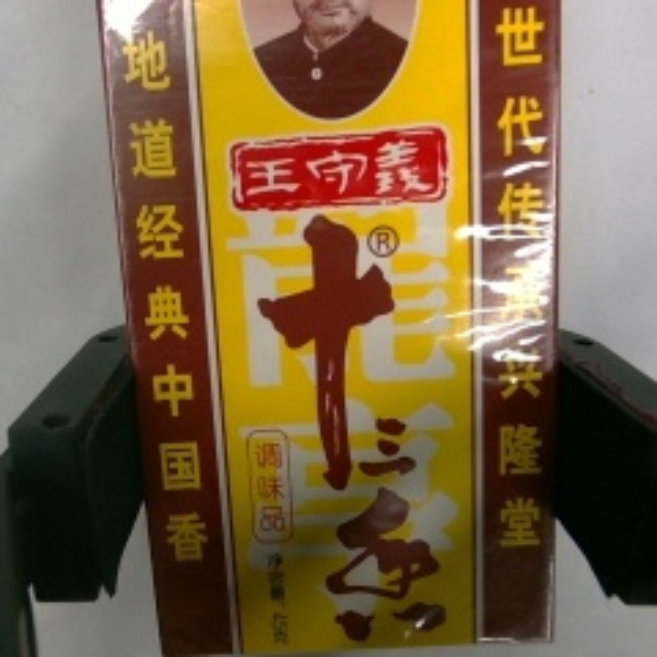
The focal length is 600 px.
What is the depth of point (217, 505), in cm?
7.6
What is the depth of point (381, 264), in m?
0.071
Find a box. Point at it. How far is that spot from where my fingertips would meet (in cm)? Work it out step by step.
Where the fingertips would meet: at (332, 368), depth ~ 11.4 cm
Box: at (335, 143), depth ~ 7.0 cm
Ahead = object depth - fingertip depth = 7.0 - 11.4 = -4.4 cm
Right of the fingertips ~ -0.3 cm
Down from the fingertips ~ -2.9 cm
Total distance = sqrt(ahead**2 + right**2 + down**2) = sqrt((-4.4)**2 + (-0.3)**2 + (-2.9)**2) = 5.3 cm
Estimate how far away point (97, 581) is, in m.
0.066
